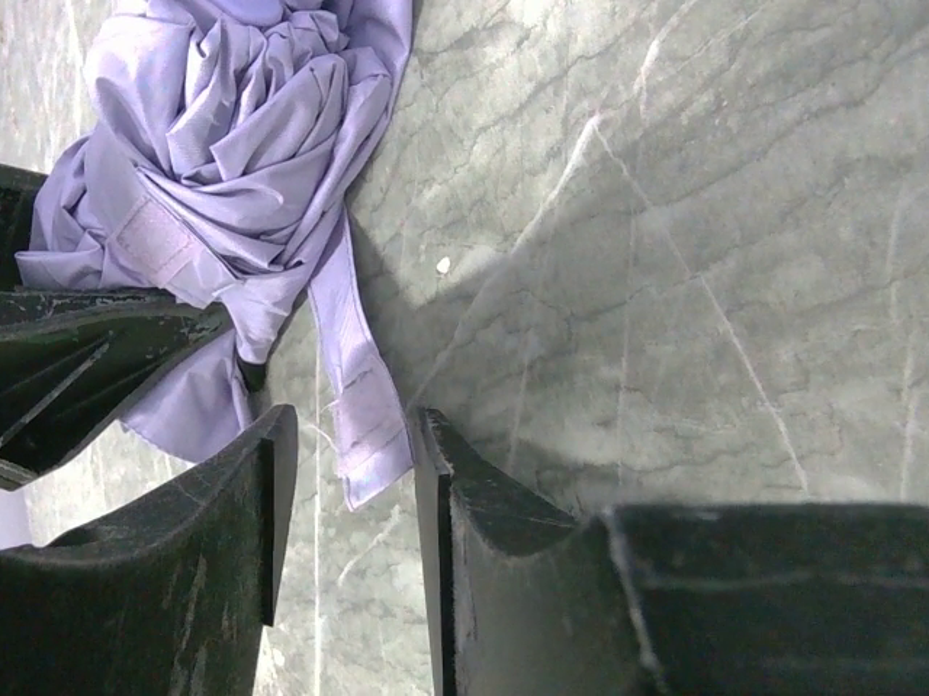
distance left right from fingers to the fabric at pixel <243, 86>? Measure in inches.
0.9 in left

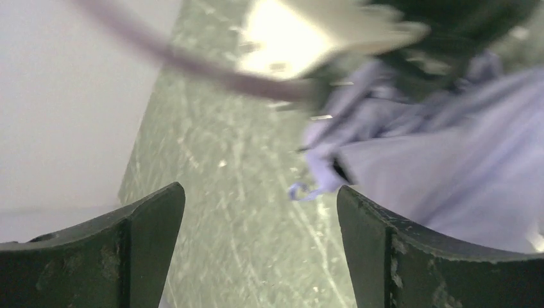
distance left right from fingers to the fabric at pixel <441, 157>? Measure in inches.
4.6 in right

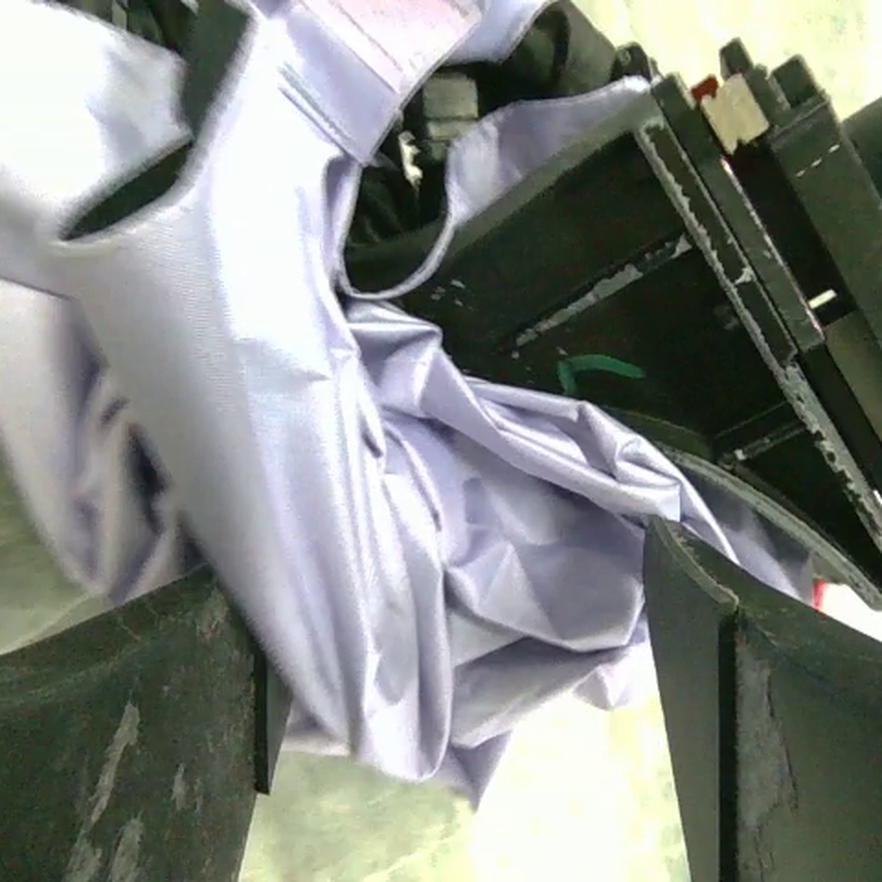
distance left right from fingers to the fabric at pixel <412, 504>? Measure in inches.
0.4 in left

